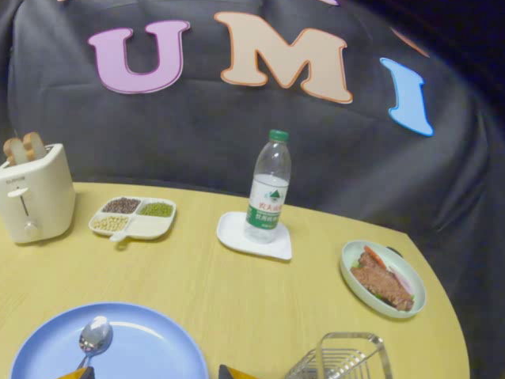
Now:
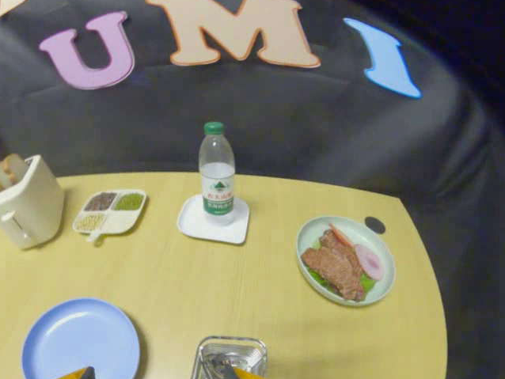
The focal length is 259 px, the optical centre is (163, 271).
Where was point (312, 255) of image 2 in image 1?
[358, 272]
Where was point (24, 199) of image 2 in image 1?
[42, 177]
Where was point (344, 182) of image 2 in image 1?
[359, 216]
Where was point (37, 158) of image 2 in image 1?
[59, 146]
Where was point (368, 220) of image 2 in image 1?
[389, 249]
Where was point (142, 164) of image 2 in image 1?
[161, 181]
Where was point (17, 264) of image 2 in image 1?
[8, 261]
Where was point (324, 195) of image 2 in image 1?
[345, 225]
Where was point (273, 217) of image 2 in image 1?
[309, 240]
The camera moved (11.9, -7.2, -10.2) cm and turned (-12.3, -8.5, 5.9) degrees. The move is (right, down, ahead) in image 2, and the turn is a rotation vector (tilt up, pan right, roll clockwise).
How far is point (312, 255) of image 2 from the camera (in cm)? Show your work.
Match in image 1: (358, 272)
Lens distortion: too large to triangulate
Depth by eye ≈ 39.6 cm
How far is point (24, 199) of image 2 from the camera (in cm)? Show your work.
Match in image 1: (42, 177)
Lens distortion: too large to triangulate
Depth by eye ≈ 46.7 cm
